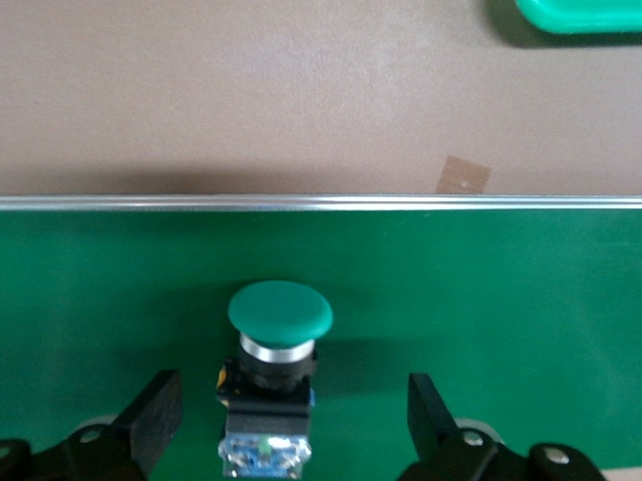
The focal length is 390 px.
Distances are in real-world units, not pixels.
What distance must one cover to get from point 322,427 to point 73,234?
137 millimetres

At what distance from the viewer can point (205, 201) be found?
153 mm

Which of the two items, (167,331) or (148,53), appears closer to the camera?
(167,331)

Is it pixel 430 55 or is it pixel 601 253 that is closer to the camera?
pixel 601 253

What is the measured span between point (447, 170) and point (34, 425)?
0.789ft

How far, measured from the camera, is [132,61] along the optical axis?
193 millimetres

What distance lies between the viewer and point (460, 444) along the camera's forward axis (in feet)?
0.34

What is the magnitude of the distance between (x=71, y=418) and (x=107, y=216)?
94 millimetres

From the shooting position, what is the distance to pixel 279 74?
203 millimetres

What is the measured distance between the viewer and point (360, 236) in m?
0.16

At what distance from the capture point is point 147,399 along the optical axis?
125 mm

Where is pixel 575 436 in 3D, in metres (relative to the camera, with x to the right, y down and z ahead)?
(0.133, 0.103, 0.203)

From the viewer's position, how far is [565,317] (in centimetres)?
18.4

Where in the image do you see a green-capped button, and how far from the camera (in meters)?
[276,372], 0.140 meters

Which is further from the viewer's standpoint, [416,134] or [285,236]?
[416,134]

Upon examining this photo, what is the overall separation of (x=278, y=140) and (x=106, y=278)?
0.11m

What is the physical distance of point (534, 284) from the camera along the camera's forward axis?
177mm

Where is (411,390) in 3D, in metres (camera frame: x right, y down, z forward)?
(0.032, 0.054, 0.141)
